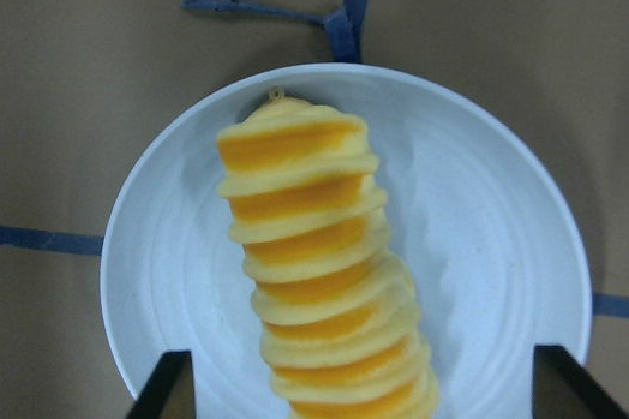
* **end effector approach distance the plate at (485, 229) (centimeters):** 7.7
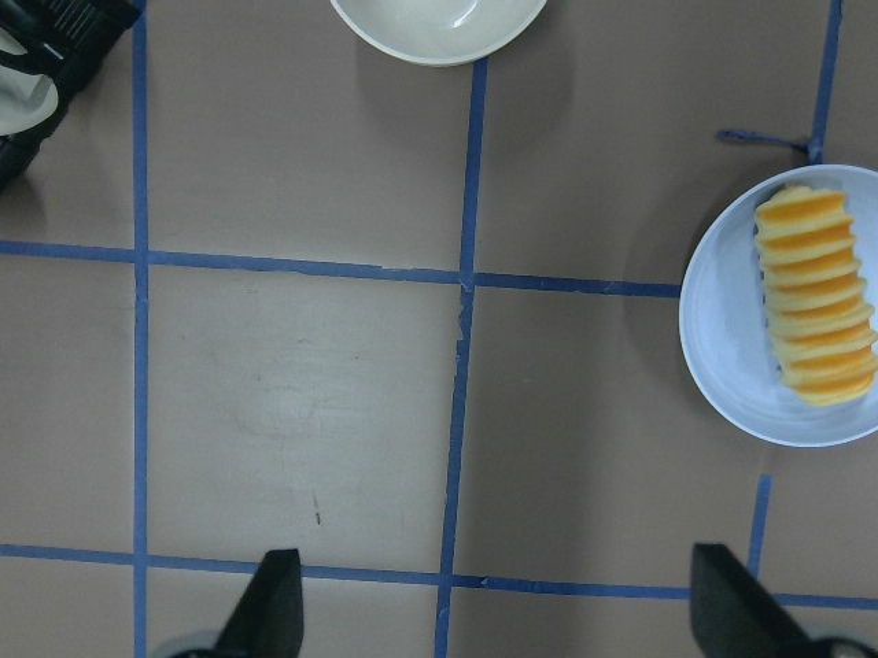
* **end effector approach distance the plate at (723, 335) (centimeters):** 32.0
